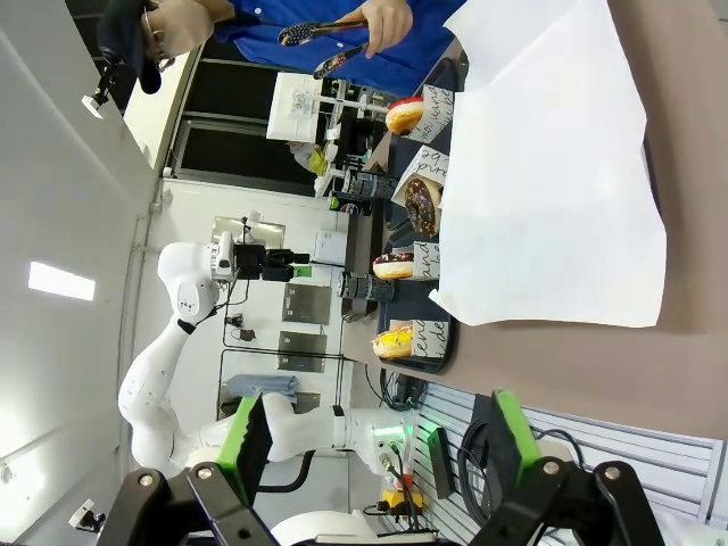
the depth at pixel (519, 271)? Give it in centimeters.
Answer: 40.2cm
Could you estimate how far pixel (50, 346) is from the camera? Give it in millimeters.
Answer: 1743mm
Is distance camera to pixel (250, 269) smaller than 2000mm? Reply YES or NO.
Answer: YES
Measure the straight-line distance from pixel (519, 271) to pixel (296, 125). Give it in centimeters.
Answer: 180.0cm
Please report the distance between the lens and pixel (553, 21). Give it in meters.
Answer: 0.331m
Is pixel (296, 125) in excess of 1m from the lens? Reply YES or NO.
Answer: YES
